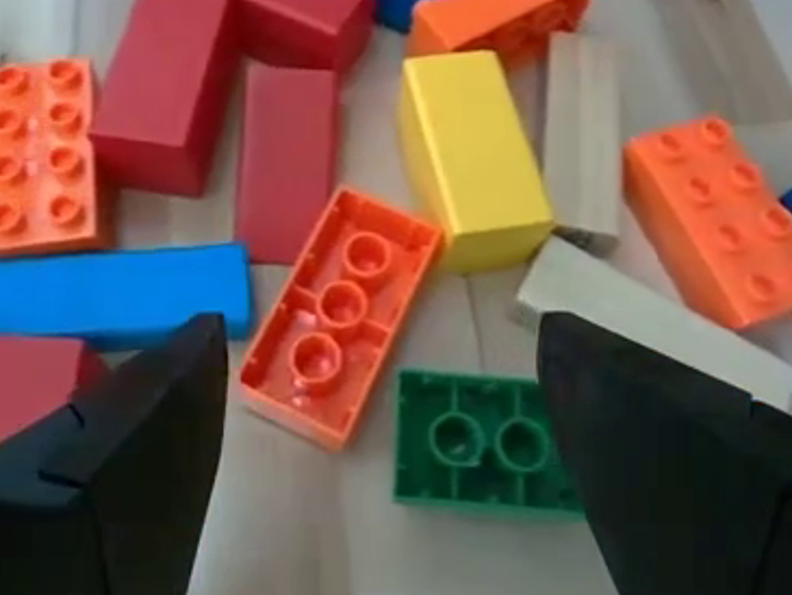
[request] What's the fingertip-to-target distance if the target is the tan bar at pixel (645, 320)? [millimeters] A rough figure will do.
[reply] about 116 mm
[request] Does the direction the gripper faces take it within 50 mm of the upturned orange brick at pixel (341, 313)? (Y/N)
[reply] Y
[request] How big is the gap between the gripper tips and the yellow brick at pixel (469, 157)? [millimeters] A rough figure will do.
[reply] about 101 mm
[request] Give the horizontal offset in the image from the fingertips to the small green brick at pixel (487, 441). [millimeters] A rough figure will do.
[reply] right by 32 mm
[request] find the forward offset of the small green brick at pixel (487, 441) from the fingertips along the gripper's axis
[millimeters] A rough figure will do.
[reply] about 47 mm
[request] Distance the end effector must still advance to draw level with the upturned orange brick at pixel (341, 313)? [millimeters] A rough figure will do.
[reply] about 75 mm
[request] you need to point at the small green brick at pixel (487, 441) - up or down in your camera picture?
[reply] down
